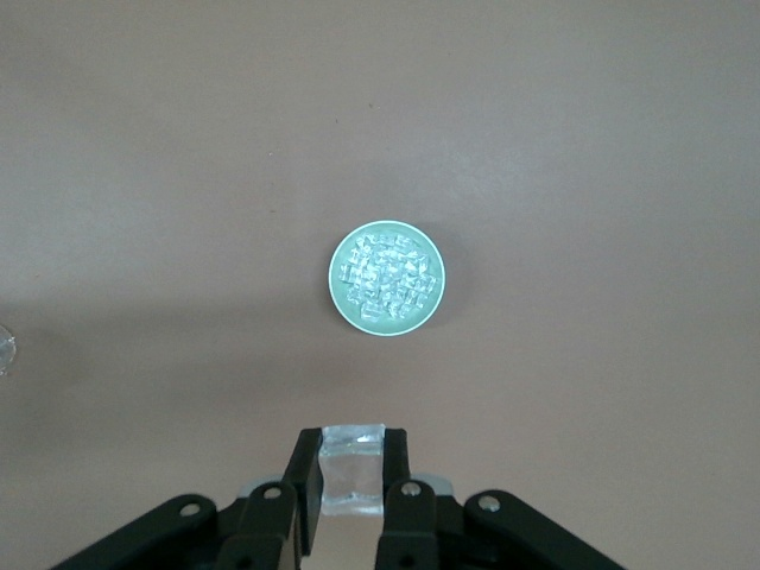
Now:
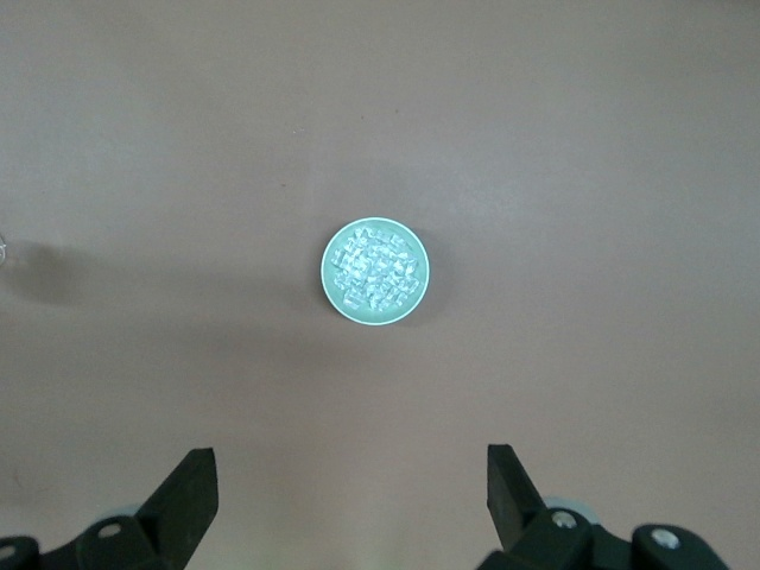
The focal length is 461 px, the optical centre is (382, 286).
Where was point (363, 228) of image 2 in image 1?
[364, 236]
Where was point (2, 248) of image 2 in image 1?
[12, 341]
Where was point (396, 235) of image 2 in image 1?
[400, 235]
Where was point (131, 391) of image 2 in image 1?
[168, 455]
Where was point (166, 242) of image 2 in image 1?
[168, 297]
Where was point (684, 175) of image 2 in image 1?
[697, 96]
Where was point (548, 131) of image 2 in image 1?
[535, 86]
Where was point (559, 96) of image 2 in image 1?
[540, 46]
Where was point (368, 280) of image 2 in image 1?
[382, 289]
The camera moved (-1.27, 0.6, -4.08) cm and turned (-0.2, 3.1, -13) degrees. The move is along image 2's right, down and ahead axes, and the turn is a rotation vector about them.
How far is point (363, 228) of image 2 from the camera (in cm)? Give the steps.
In image 1: (364, 236)
Lens distortion: small
With the camera's turn undone = (364, 236) rotated by (0.2, -3.1, 13) degrees = (351, 229)
Parallax in x = 351 - 363 = -12 px
Pixels from centre = 351 - 382 = -31 px
Depth = (focal length · move right - pixels from centre · move ahead) / parallax = (461 · (-1.27) - (-31) · (-4.08)) / (-12) = (-585.47 - 126.48) / (-12) = -711.95 / (-12) = 59.3 cm
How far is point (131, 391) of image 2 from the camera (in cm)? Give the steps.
In image 1: (168, 455)
Lens distortion: small
With the camera's turn undone = (168, 455) rotated by (0.2, -3.1, 13) degrees = (104, 401)
Parallax in x = 104 - 131 = -27 px
Pixels from centre = 104 - 382 = -278 px
Depth = (focal length · move right - pixels from centre · move ahead) / parallax = (461 · (-1.27) - (-278) · (-4.08)) / (-27) = (-585.47 - 1134.24) / (-27) = -1719.71 / (-27) = 63.7 cm
